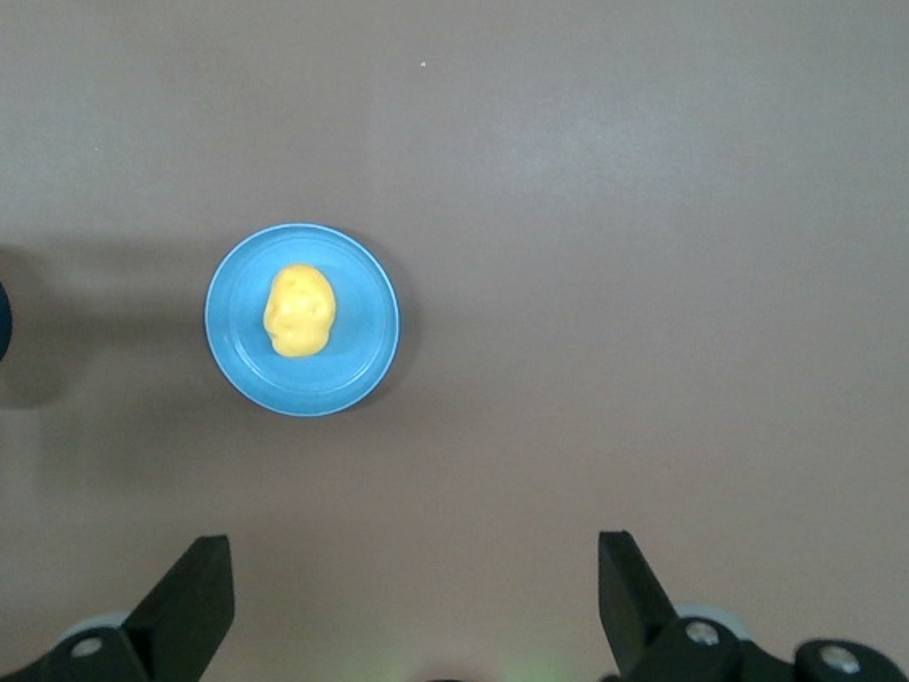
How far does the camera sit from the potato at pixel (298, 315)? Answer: I'd estimate 59.3 cm.
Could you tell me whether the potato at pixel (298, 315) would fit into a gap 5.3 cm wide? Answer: no
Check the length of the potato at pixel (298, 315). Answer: Looks like 9.3 cm.
